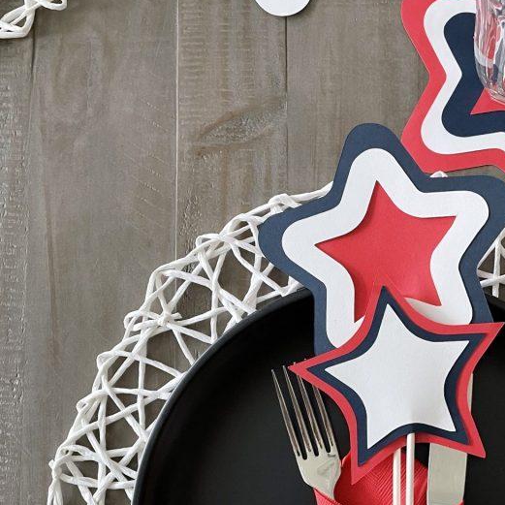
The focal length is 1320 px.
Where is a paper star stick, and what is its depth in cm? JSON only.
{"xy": [403, 381], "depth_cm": 68.6}
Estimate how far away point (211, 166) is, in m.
0.779
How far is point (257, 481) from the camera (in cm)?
71.4
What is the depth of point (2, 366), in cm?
76.1
